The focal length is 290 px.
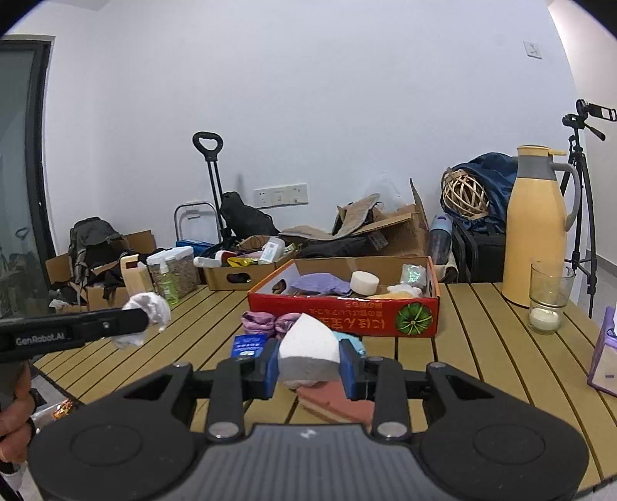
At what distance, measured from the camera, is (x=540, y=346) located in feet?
1.077

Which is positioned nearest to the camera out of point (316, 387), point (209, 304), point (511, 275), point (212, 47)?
point (316, 387)

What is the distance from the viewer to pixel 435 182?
3.411ft

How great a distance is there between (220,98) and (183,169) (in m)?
0.416

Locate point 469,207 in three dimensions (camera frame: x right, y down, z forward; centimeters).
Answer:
(56.4, -25.4, 88.0)

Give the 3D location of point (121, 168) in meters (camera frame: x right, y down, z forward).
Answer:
(-1.171, -0.689, 1.408)

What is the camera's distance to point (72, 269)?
51.67 inches

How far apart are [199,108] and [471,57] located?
1.299 m

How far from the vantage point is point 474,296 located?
52.6cm

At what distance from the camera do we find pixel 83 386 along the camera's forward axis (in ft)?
1.189

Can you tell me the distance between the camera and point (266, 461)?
48 millimetres

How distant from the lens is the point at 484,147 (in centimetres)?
92.5

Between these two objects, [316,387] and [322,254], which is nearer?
[316,387]

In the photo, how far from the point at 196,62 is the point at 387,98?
3.259ft

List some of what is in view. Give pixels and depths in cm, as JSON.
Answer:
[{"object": "white sponge wedge", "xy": [308, 347], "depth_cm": 13.4}]

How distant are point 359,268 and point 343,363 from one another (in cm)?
54.4

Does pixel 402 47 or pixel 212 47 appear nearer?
pixel 402 47

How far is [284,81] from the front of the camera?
1047mm
